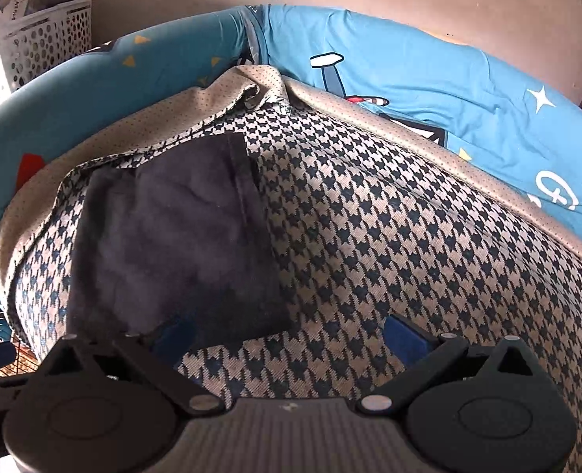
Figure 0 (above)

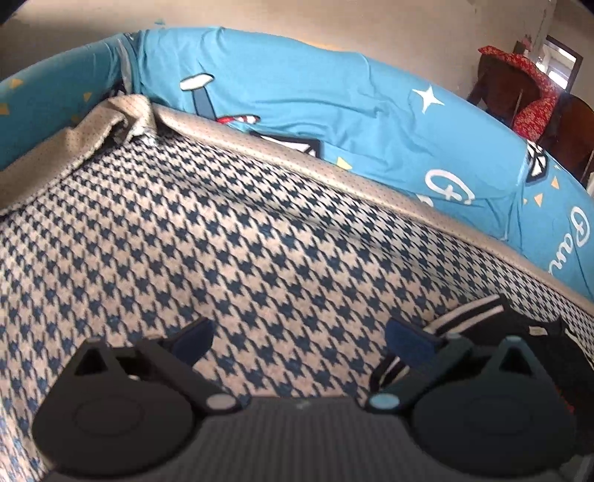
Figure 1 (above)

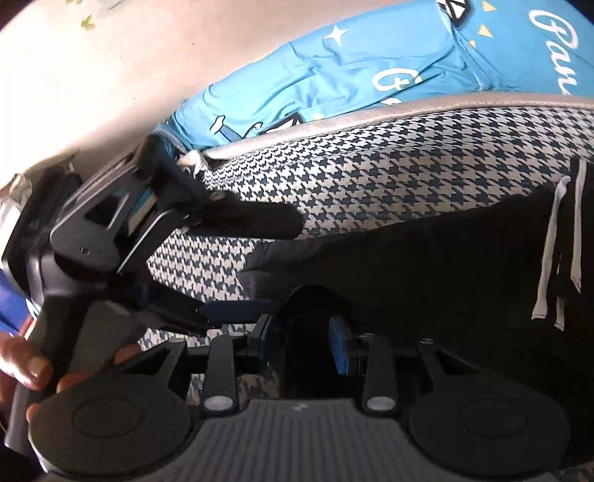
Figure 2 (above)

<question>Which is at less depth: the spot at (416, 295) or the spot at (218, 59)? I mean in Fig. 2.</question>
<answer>The spot at (416, 295).</answer>
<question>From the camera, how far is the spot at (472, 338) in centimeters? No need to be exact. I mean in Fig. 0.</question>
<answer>22 centimetres.</answer>
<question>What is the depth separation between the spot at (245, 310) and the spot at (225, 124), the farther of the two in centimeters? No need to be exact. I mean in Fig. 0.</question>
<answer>21 centimetres.</answer>
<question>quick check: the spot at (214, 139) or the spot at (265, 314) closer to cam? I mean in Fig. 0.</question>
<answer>The spot at (265, 314).</answer>
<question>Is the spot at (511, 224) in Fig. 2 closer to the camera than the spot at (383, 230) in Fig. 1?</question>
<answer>Yes.</answer>
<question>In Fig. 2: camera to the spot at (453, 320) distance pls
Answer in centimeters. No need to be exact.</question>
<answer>16 centimetres.</answer>
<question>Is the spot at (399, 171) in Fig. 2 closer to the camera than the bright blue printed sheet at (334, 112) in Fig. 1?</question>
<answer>Yes.</answer>
